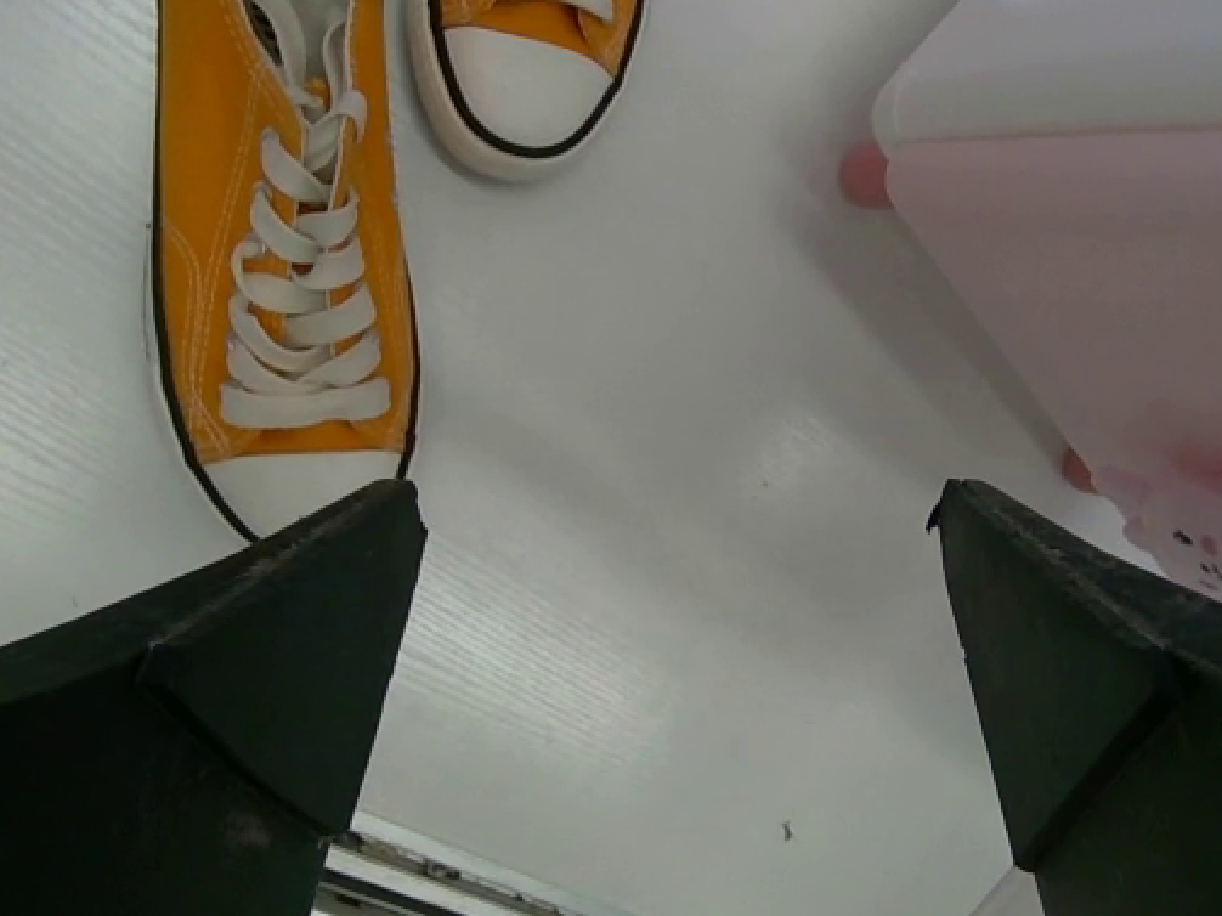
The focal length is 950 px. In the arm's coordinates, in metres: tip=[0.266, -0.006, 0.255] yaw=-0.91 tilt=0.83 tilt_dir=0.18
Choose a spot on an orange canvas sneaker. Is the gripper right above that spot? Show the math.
Orange canvas sneaker: pixel (285, 343)
Where the gripper would land: (423, 341)
Offset right in the picture ~ -0.047 m
Offset up in the picture ~ 0.005 m
Picture right, in the arm's axes = (cos(yaw), sin(yaw)) = (cos(-0.91), sin(-0.91)) = (0.614, -0.790)
Picture up, in the arm's axes = (-sin(yaw), cos(yaw)) = (0.790, 0.614)
Move = offset right * picture right + offset up * picture up = -0.047 * (0.614, -0.790) + 0.005 * (0.790, 0.614) = (-0.025, 0.040) m
New position = tip + move = (0.266, -0.006) + (-0.025, 0.040) = (0.241, 0.034) m
Distance to move = sqrt((-0.025)**2 + 0.040**2) = 0.047 m
Lined up (within 0.02 m)? 0.047 >= 0.02, so no
